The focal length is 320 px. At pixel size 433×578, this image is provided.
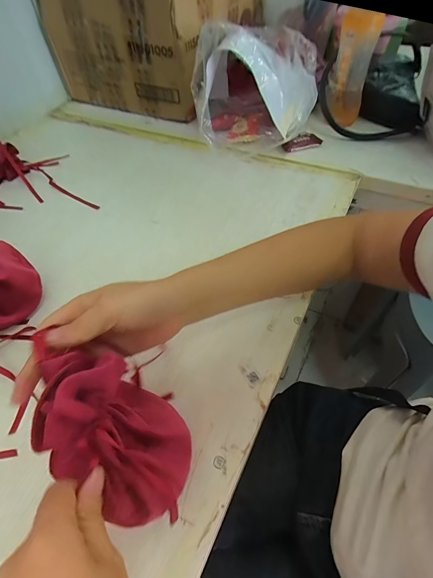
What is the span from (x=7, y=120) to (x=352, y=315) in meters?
1.15

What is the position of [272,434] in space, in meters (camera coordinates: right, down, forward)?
(0.073, 0.187, 0.409)

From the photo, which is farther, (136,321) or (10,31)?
(10,31)

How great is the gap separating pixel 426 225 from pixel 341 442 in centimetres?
27.2

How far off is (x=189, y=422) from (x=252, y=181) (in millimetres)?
383

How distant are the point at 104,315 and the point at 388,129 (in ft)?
1.99

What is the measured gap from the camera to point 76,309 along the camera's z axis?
0.24 m

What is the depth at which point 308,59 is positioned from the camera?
58.3 cm

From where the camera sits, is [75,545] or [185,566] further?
[185,566]

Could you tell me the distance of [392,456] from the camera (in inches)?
13.60

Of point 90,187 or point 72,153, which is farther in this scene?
point 72,153

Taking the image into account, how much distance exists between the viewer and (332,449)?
0.38m

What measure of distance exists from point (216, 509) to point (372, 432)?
0.742ft

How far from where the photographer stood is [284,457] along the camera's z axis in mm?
387

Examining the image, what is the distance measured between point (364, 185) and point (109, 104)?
0.57 metres

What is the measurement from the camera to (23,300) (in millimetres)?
350

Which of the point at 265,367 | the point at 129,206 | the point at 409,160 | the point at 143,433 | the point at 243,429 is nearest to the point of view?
the point at 143,433

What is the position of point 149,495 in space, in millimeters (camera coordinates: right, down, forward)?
(-46, 142, 218)

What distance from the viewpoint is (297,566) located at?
0.34 meters

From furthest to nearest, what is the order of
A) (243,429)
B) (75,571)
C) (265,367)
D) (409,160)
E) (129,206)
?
(409,160), (129,206), (265,367), (243,429), (75,571)

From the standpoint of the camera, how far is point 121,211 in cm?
49.4

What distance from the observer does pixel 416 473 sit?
0.30m

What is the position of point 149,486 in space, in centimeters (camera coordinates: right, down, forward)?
(-4.6, 13.5, 21.8)
